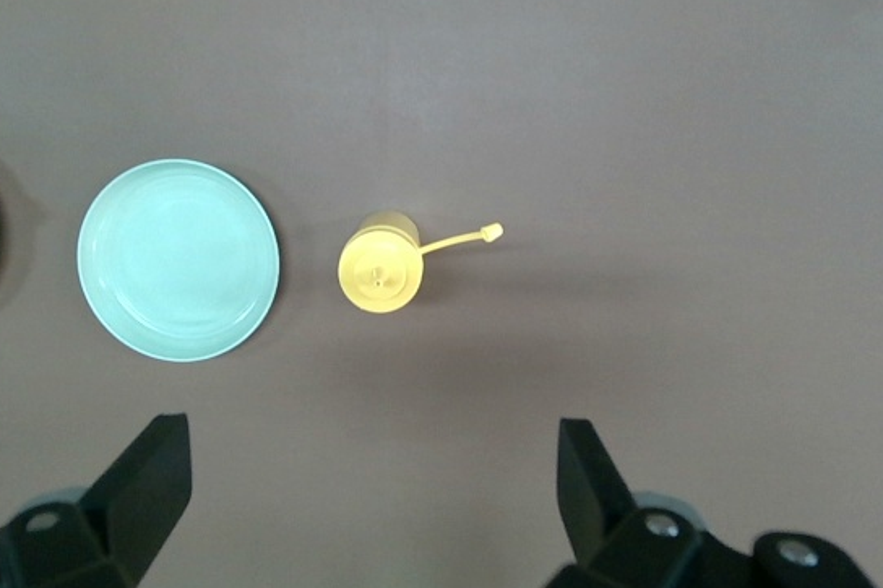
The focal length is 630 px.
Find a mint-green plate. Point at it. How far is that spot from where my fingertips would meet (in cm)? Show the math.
Where the fingertips would meet: pixel (379, 434), depth ≈ 16.4 cm
Mint-green plate: pixel (177, 242), depth ≈ 62.3 cm
Ahead = object depth - fingertip depth = 62.3 - 16.4 = 45.9 cm
Right of the fingertips ≈ -23.1 cm
Down from the fingertips ≈ -2.3 cm
Distance = √(ahead² + right² + down²) = √(45.9² + (-23.1)² + (-2.3)²) = 51.4 cm
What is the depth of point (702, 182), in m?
0.61
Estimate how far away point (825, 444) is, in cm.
63.3
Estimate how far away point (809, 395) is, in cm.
62.9
